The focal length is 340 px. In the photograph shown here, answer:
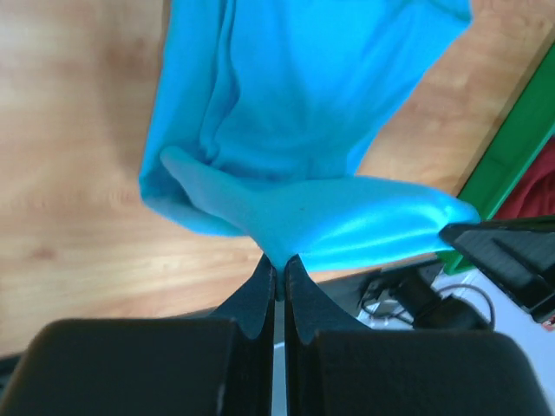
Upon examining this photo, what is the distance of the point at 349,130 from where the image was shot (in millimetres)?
329

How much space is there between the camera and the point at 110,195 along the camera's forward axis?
260 millimetres

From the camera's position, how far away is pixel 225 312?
0.264 ft

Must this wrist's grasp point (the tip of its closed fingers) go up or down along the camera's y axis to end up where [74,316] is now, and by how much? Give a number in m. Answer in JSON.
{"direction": "down", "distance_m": 0.079}

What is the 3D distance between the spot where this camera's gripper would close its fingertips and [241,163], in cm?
15.2

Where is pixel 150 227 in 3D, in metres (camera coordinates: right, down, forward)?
(-0.116, 0.015, 0.294)

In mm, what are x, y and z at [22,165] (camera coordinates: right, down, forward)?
(-171, -29, 219)

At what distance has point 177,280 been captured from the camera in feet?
1.14

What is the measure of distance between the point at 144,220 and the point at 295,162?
0.467 ft

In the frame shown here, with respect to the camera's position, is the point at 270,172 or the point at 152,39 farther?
the point at 270,172

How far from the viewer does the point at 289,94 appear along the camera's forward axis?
278 mm

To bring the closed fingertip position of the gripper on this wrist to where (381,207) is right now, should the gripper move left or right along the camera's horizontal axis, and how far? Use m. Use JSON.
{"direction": "right", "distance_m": 0.063}

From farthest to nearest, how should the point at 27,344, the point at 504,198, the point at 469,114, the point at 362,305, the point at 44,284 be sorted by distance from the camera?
the point at 362,305, the point at 504,198, the point at 469,114, the point at 27,344, the point at 44,284

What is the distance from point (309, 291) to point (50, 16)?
0.21 meters

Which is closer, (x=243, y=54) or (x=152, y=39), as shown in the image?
(x=152, y=39)

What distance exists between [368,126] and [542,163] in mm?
298

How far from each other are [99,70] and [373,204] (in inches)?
7.47

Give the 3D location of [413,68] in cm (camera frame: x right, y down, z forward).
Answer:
(12.2, -13.3, 31.5)

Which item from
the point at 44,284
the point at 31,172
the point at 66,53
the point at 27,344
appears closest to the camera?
the point at 66,53

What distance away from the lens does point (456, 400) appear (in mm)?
29

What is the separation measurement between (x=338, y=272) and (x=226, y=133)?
11.61 inches

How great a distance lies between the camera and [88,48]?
0.20m

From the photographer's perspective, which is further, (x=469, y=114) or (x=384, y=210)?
(x=469, y=114)

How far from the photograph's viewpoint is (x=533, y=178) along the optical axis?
46.0 centimetres

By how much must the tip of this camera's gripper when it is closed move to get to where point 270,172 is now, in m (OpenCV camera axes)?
(-0.010, -0.054, 0.154)

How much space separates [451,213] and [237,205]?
16.6 cm

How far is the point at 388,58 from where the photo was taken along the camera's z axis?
0.981 feet
